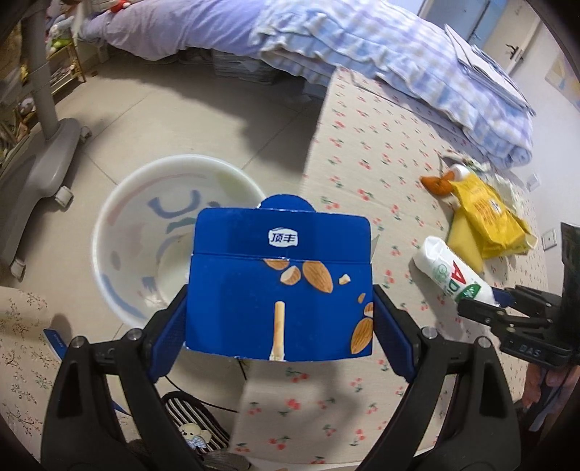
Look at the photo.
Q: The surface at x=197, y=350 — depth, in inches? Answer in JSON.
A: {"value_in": 3.4}
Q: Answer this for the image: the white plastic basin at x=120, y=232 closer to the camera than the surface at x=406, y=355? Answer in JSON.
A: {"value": false}
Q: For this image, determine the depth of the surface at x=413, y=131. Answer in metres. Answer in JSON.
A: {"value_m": 0.303}
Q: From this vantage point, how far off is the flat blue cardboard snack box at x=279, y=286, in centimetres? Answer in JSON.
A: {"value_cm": 9.7}
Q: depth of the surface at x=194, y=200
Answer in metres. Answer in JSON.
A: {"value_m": 0.280}
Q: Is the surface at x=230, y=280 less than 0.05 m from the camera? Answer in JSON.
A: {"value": false}
